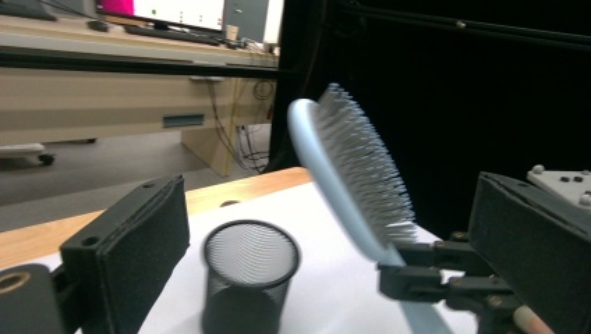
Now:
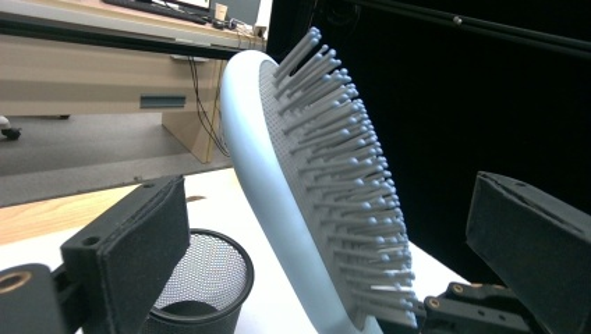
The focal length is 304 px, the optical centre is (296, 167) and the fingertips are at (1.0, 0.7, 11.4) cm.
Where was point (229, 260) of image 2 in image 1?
[277, 244]
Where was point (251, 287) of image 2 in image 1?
[300, 263]
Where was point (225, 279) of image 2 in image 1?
[274, 259]
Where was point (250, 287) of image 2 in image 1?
[298, 263]
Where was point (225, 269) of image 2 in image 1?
[274, 251]
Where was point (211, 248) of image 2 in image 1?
[259, 235]
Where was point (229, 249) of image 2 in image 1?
[276, 235]
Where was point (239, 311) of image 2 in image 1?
[289, 283]
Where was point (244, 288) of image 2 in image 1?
[293, 265]
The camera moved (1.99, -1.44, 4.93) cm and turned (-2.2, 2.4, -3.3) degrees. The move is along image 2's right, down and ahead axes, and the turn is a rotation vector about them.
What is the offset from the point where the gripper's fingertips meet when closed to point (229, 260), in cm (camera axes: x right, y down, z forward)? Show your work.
Match in image 1: (277, 244)
Lens distortion: small
Corrected for the turn = (277, 244) rotated by (2.2, -2.4, 3.3) degrees = (260, 230)
Shift in x = 260 - 229 = 31 px
Pixels from centre = 260 - 296 = -36 px
Depth = (focal length × move right - pixels from centre × move ahead) / shift = (304 × 1.99 - (-36) × 4.93) / 31 = (604.96 - (-177.48)) / 31 = 782.44 / 31 = 25.2 cm
Right of the camera = (x - centre x) × depth / focal length = (229 - 296) × 25.2 / 304 = -5.6 cm
Down from the camera = (y - centre y) × depth / focal length = (260 - 167) × 25.2 / 304 = 7.7 cm
Offset = (right, down, depth) - fingertips = (-5.6, 7.7, 25.2) - (1.0, 0.7, 11.4) = (-6.6, 7.0, 13.8) cm
Between the fingers? no
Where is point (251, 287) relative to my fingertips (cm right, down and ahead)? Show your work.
Match in image 1: (300, 263)
Lens distortion: small
Corrected for the turn = (300, 263) rotated by (2.2, -2.4, 3.3) degrees = (282, 250)
Shift in y = 250 - 287 = -37 px
Pixels from centre = 250 - 167 = 83 px
Depth = (focal length × move down - pixels from centre × move ahead) / shift = (304 × (-1.44) - 83 × 4.93) / (-37) = (-437.76 - 409.19) / (-37) = -846.95 / (-37) = 22.9 cm
Right of the camera = (x - centre x) × depth / focal length = (251 - 296) × 22.9 / 304 = -3.4 cm
Down from the camera = (y - centre y) × depth / focal length = (287 - 167) × 22.9 / 304 = 9.0 cm
Offset = (right, down, depth) - fingertips = (-3.4, 9.0, 22.9) - (1.0, 0.7, 11.4) = (-4.4, 8.3, 11.5) cm
Between the fingers? no
